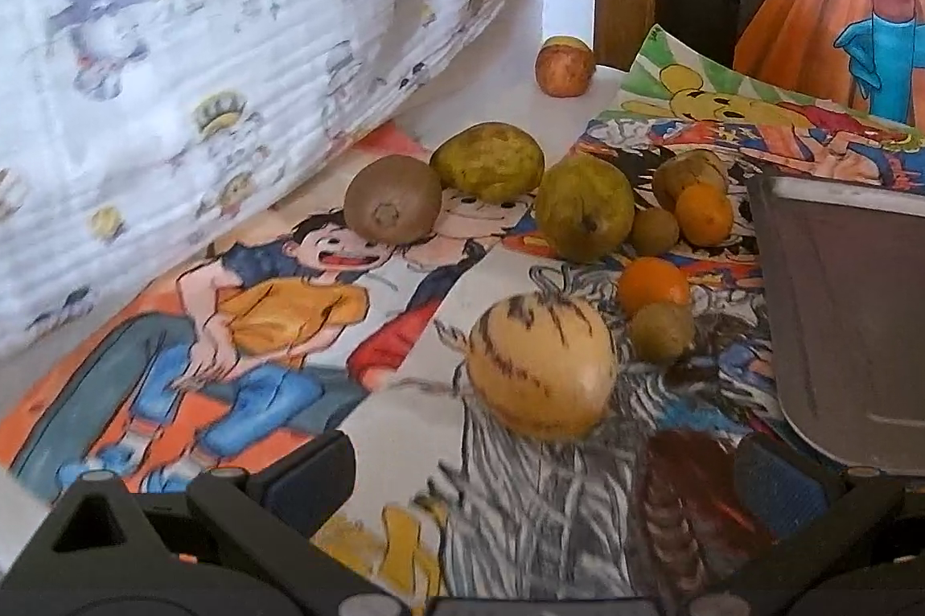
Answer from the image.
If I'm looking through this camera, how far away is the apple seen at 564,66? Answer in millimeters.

about 611 mm

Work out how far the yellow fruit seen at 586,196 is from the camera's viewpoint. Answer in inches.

about 11.5 in

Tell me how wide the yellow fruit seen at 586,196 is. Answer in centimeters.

about 5.3 cm

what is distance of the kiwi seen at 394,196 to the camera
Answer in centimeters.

about 31.1 cm

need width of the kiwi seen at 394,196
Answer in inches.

about 2.1 in

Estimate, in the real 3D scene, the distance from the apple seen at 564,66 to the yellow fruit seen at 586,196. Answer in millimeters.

about 374 mm

